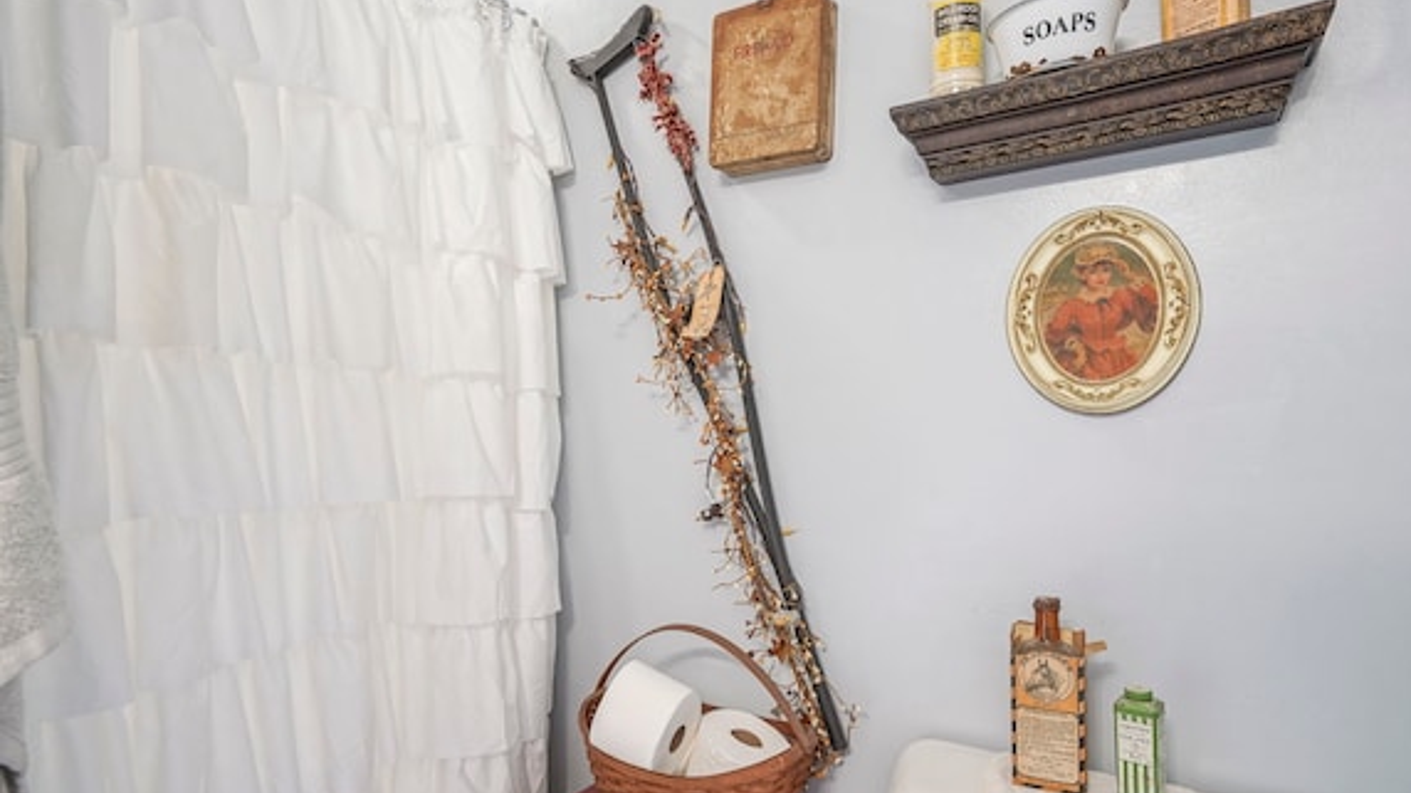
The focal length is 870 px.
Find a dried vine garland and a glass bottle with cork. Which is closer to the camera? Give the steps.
Dried vine garland: pixel (727, 403), depth ≈ 117.3 cm
Glass bottle with cork: pixel (1048, 702), depth ≈ 90.1 cm
Comparison: 90.1 < 117.3
Closer to the camera: glass bottle with cork
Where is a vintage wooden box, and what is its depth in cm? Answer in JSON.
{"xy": [774, 82], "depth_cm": 109.1}
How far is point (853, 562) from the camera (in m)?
1.098
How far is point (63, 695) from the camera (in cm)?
78.5
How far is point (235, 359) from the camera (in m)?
0.925
